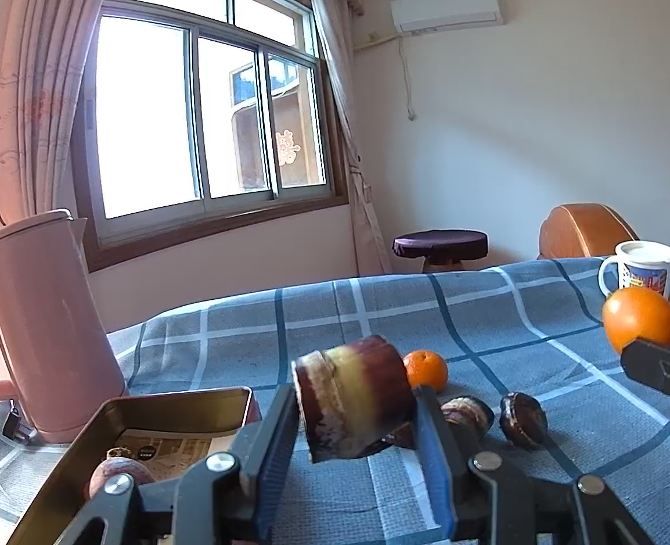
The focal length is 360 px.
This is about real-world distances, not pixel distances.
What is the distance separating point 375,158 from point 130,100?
6.204 feet

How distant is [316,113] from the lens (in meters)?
2.271

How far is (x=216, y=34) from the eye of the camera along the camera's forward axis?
1435 millimetres

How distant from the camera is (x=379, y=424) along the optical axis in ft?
0.334

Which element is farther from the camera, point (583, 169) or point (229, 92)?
point (583, 169)

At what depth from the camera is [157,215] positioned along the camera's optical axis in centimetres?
125.9

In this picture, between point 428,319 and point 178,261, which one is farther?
point 178,261

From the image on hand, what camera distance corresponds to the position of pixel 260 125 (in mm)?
1844

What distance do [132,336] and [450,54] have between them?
2.671 m

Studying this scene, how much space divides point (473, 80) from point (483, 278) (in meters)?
2.347

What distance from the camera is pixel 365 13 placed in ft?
7.642

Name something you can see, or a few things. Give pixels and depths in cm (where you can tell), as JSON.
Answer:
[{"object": "pink kettle", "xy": [28, 319]}, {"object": "stubby purple-and-yellow fruit chunk", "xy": [353, 400], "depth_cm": 10.1}, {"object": "small tangerine", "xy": [425, 368], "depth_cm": 30.0}, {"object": "open tin box", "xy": [74, 494]}]

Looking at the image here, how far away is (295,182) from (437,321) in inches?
75.12

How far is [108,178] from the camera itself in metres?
1.083

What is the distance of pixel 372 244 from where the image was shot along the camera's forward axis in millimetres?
2532

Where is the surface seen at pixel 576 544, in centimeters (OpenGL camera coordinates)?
(4.9, -5.4, -4.3)

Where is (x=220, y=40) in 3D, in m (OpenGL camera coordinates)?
(-0.602, 1.217, -1.494)

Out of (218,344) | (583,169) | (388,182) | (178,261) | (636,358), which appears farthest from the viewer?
(388,182)
